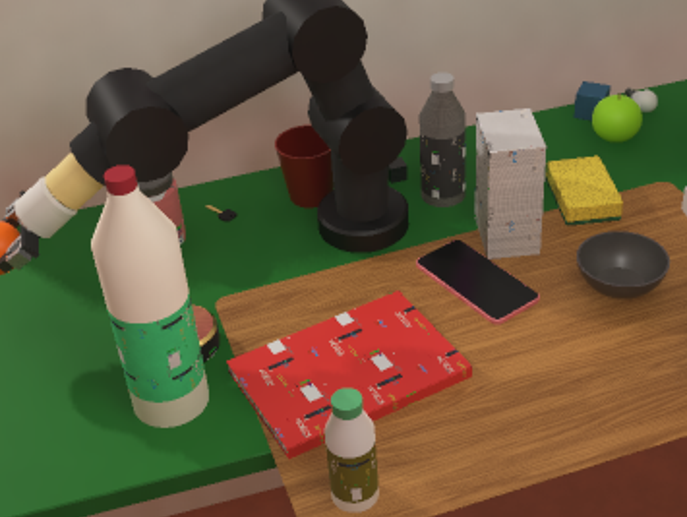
distance from the sponge at <583, 190> to the book at <347, 355>:
0.43 meters
range to the cup at <304, 171>:
1.47 meters
proximity winner the sponge at <583, 190> vs the book at <347, 355>:
The book
camera-to-pixel <521, 210> distance:
1.36 meters
distance between pixel <521, 210> and the cup at <304, 171>:
0.30 meters
pixel <256, 434> depth from viewpoint:
1.19 meters
